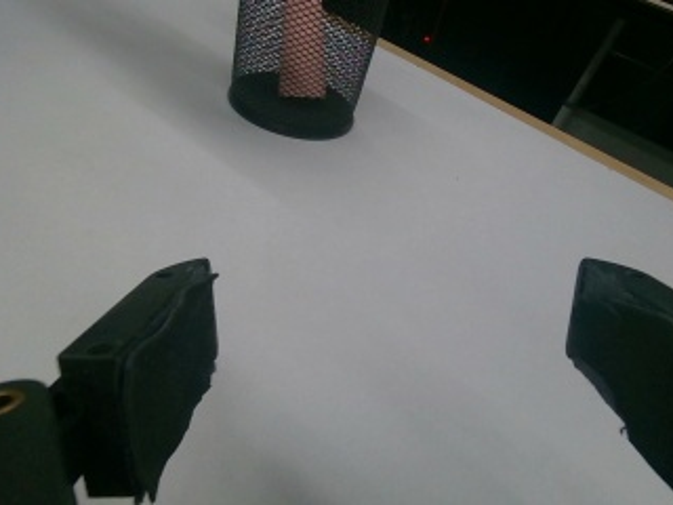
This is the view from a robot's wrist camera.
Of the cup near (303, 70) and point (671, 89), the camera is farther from point (671, 89).
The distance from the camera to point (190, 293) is 8.1cm.
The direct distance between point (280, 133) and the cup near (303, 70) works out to 3.9cm.
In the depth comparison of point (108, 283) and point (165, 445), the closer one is point (165, 445).
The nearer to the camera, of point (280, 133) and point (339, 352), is point (339, 352).
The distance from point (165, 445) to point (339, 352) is 9.9cm.
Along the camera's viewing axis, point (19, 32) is 29.1cm out.
